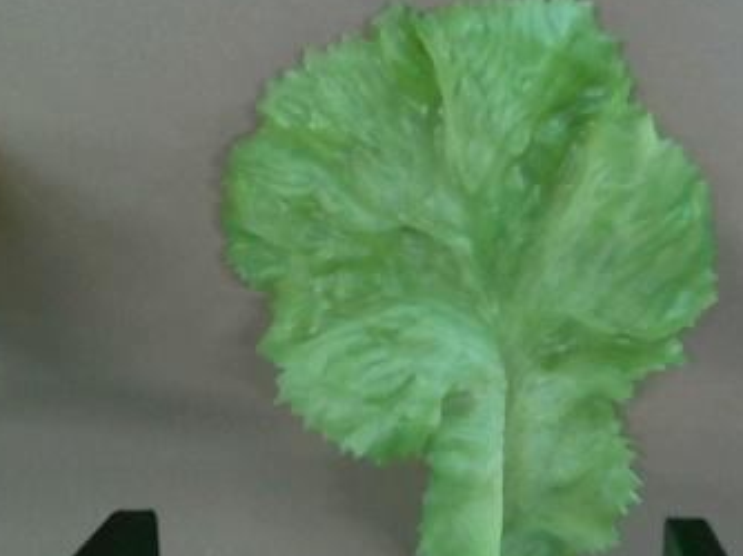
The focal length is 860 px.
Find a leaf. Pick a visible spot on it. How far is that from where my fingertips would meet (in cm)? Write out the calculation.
Where the fingertips would meet: pixel (418, 537), depth ≈ 16.4 cm
Leaf: pixel (477, 283), depth ≈ 21.6 cm
Ahead = object depth - fingertip depth = 21.6 - 16.4 = 5.2 cm
Right of the fingertips ≈ 1.1 cm
Down from the fingertips ≈ -4.5 cm
Distance = √(ahead² + right² + down²) = √(5.2² + 1.1² + (-4.5)²) = 7.0 cm
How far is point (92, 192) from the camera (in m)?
0.22
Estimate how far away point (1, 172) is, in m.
0.22
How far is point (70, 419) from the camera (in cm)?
23.1
